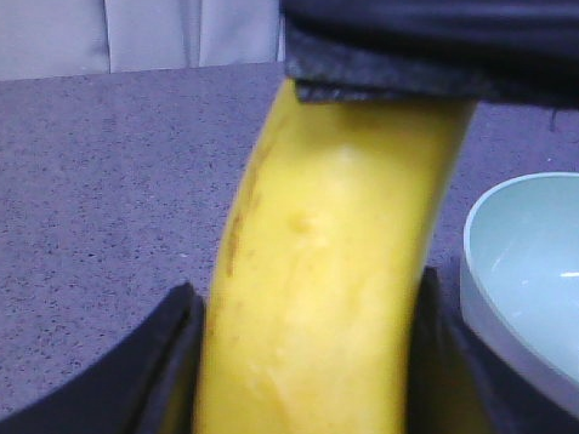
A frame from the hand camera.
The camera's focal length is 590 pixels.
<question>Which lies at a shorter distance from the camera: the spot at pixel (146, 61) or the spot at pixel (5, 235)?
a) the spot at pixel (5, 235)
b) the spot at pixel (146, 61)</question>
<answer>a) the spot at pixel (5, 235)</answer>
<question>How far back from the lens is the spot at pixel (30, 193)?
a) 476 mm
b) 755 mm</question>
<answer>a) 476 mm</answer>
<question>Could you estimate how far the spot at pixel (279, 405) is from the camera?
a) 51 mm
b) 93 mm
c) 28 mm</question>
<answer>b) 93 mm</answer>
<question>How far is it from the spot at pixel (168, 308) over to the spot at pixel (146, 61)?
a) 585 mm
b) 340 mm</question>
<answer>a) 585 mm</answer>
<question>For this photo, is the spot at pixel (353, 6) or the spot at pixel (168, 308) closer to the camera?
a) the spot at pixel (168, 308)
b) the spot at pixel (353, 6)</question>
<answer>b) the spot at pixel (353, 6)</answer>
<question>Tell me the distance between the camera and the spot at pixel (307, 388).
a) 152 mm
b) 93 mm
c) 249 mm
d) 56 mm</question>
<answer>b) 93 mm</answer>
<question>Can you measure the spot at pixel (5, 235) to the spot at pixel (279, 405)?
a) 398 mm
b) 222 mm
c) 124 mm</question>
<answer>a) 398 mm</answer>
